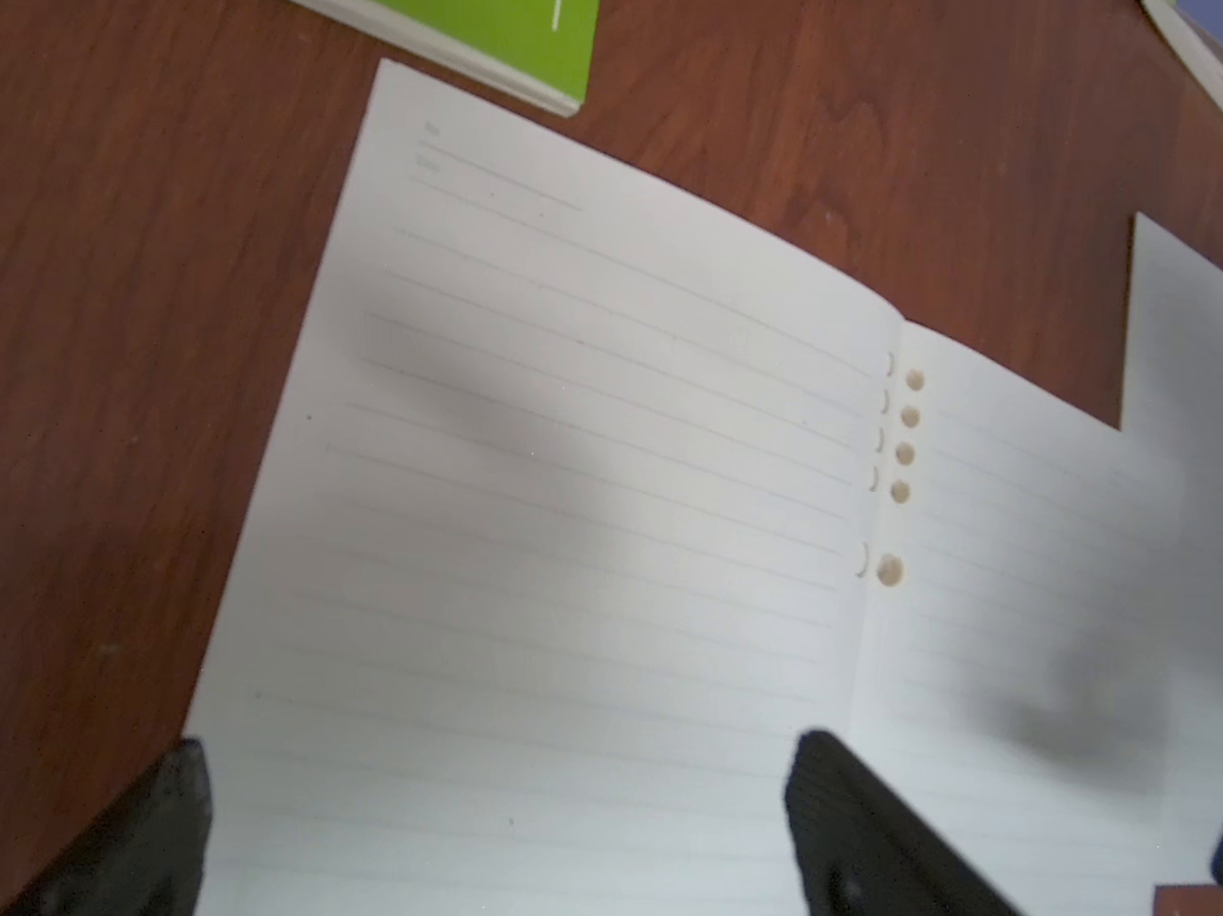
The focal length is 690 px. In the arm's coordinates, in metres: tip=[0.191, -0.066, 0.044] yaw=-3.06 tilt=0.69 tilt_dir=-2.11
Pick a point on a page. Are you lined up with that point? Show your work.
Page: pixel (533, 644)
Where the gripper would land if lowered vertically: (429, 664)
Offset right in the picture ≈ 0.021 m
Offset up in the picture ≈ 0.000 m
Picture right, in the arm's axes = (cos(yaw), sin(yaw)) = (cos(-3.06), sin(-3.06)) = (-0.997, -0.082)
Picture up, in the arm's axes = (-sin(yaw), cos(yaw)) = (0.082, -0.997)
Move = offset right * picture right + offset up * picture up = 0.021 * (-0.997, -0.082) + 0.000 * (0.082, -0.997) = (-0.021, -0.002) m
Goal = tip + move = (0.191, -0.066) + (-0.021, -0.002) = (0.170, -0.068) m
Length of the move = sqrt((-0.021)^2 + (-0.002)^2) = 0.021 m
Lined up (within 0.02 m)? 0.021 >= 0.02, so no
